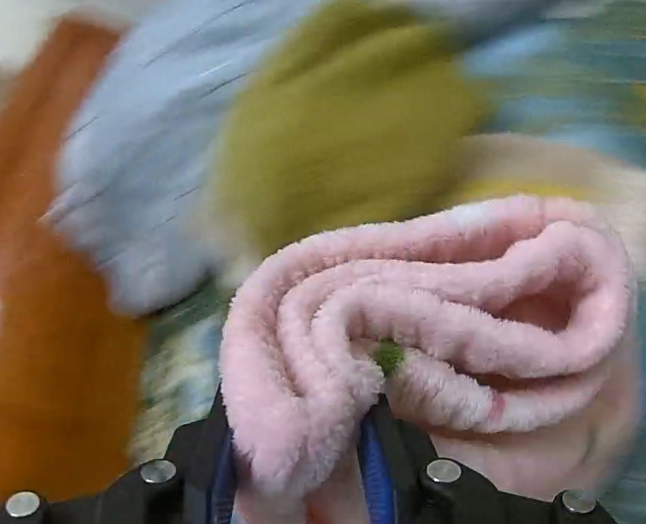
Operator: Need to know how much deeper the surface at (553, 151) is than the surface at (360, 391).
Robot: Looks like 21.5 cm.
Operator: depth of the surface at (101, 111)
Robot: 87.0 cm from the camera.
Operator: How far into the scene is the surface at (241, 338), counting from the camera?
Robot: The depth is 10.7 cm.
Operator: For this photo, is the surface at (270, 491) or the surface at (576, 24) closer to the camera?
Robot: the surface at (270, 491)
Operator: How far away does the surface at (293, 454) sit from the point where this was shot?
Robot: Approximately 8.7 cm.
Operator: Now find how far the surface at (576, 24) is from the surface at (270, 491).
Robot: About 41.9 cm apart.
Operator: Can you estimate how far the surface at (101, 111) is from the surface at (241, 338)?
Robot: Estimated: 95.6 cm.
